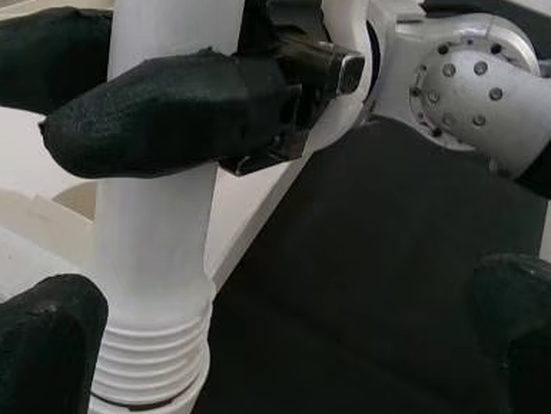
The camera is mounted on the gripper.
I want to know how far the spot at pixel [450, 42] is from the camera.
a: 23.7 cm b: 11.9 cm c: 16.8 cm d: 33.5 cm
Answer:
a
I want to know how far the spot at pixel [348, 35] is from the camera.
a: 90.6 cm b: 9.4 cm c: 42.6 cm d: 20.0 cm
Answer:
d
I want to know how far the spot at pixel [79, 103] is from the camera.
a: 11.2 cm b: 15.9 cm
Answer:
a
